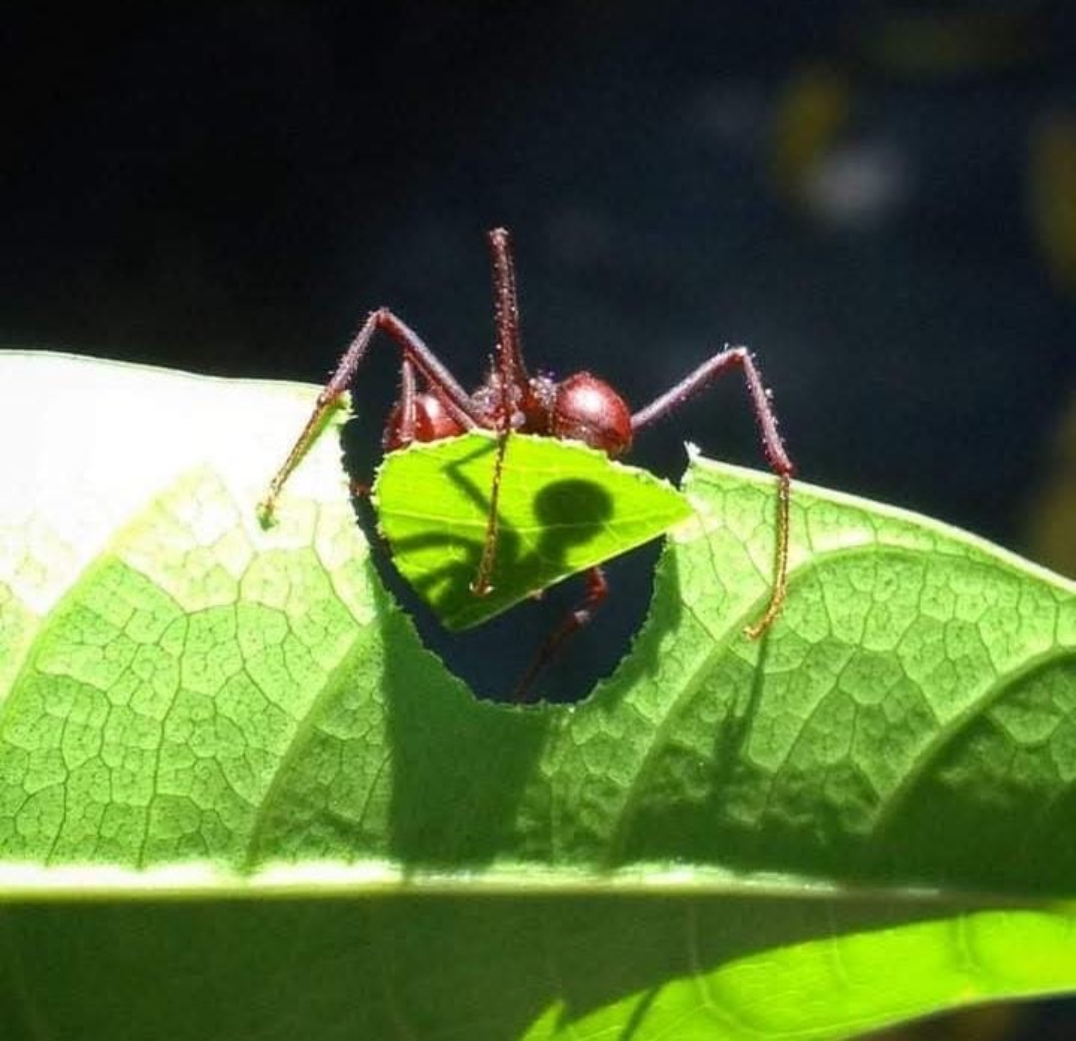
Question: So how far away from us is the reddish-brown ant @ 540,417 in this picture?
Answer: 0.076 m

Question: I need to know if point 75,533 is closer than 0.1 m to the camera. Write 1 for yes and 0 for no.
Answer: 1

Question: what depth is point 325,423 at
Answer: 0.057 m

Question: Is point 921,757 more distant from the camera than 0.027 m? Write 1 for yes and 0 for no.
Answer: 1

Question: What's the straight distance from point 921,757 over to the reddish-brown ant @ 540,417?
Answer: 0.022 m

